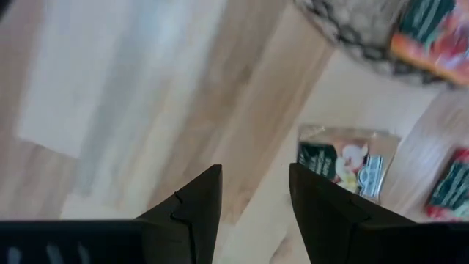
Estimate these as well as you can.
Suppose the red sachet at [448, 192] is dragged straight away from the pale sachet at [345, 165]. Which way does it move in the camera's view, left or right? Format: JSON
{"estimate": "right"}
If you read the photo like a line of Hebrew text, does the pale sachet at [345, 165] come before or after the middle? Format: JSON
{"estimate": "before"}
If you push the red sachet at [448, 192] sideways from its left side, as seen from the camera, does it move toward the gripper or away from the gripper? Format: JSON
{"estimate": "away from the gripper"}
